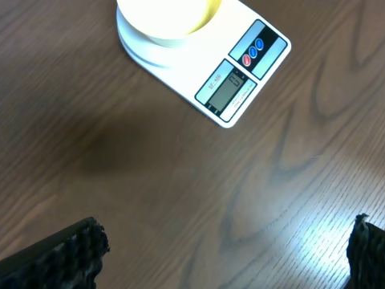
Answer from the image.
**How far off is the scale at pixel (235,76) from the hand's fingertips? In mm, please. Leave out the unit.**
279

**How far off is the bowl at pixel (167,16) from the hand's fingertips? In mm, please. Leave out the unit.**
299

